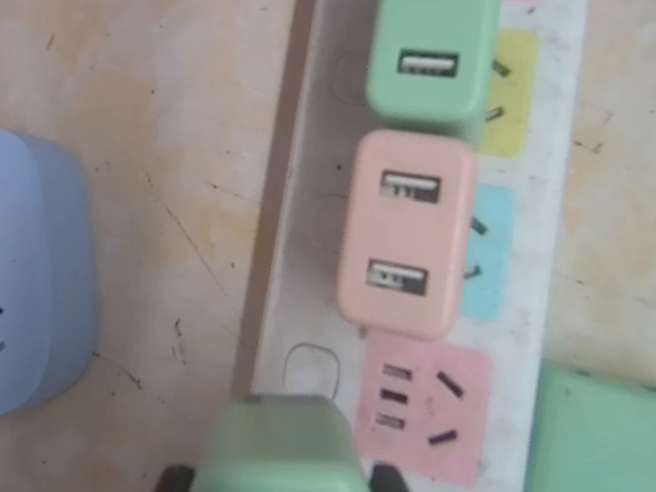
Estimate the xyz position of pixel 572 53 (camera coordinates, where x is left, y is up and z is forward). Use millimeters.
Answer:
(-66, 50, 158)

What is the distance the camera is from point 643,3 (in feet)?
0.596

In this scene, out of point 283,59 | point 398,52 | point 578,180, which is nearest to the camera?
point 398,52

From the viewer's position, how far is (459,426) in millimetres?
166

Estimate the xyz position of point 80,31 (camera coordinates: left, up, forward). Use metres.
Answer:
(0.105, 0.085, 0.226)

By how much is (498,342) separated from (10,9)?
232 millimetres

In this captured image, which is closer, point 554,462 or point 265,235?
point 554,462

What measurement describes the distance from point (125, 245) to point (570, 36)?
0.167 meters

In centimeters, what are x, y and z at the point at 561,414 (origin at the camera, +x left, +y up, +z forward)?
(-6.1, -4.0, 16.4)

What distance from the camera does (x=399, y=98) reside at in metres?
0.122

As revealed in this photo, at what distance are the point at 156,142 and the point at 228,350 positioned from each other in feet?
0.260

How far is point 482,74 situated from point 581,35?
0.057 metres

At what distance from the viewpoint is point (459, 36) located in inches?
4.73

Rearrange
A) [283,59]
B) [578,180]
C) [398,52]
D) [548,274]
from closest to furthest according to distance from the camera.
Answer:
[398,52] < [548,274] < [578,180] < [283,59]

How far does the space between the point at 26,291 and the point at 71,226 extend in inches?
1.09

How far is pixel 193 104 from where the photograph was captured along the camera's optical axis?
0.215 meters

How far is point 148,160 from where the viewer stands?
21.9 centimetres

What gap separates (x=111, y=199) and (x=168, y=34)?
0.216 ft

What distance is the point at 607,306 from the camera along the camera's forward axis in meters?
0.186

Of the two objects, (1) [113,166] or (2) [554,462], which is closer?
(2) [554,462]

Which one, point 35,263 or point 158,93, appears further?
point 158,93

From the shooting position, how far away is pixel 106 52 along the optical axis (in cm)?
22.3

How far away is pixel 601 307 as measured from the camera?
0.610ft
